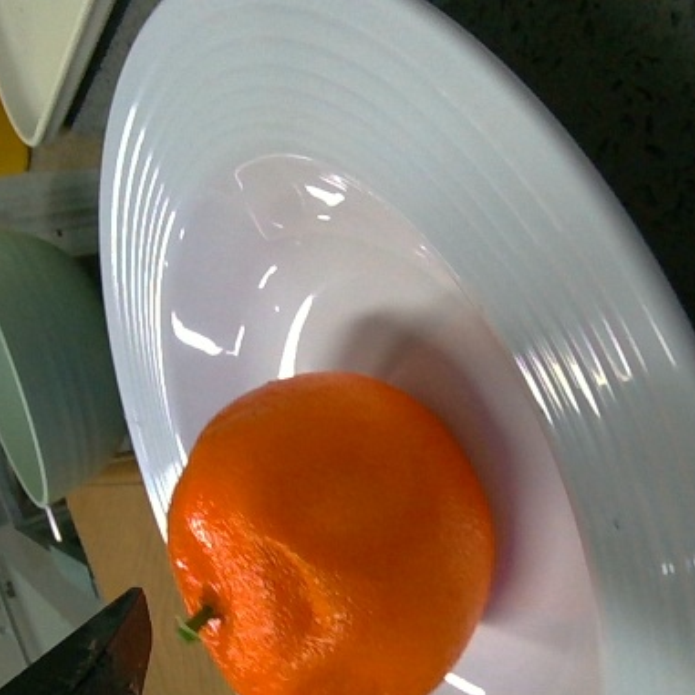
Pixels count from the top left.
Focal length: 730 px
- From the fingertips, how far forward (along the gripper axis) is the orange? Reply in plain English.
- 2.6 cm in the pointing direction.
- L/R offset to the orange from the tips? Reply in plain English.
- It comes to 1.5 cm to the left.
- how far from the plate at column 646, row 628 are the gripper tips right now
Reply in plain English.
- Looks like 2.8 cm.
